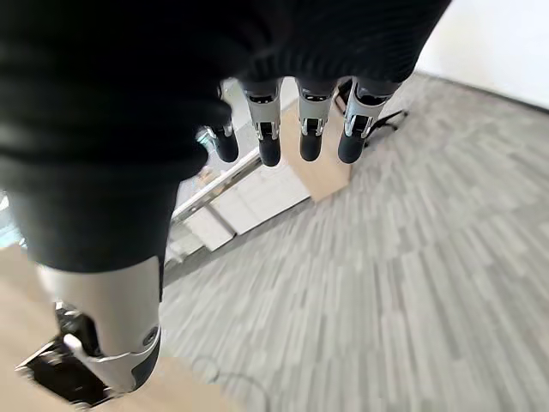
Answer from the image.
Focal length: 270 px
Looking at the surface at [536, 182] and the surface at [511, 63], what sits nearer the lens is the surface at [536, 182].
Of the pair the surface at [437, 275] and the surface at [316, 24], the one farther out is the surface at [437, 275].
Seen from the camera, the surface at [146, 356] lies at a depth of 0.095 metres.
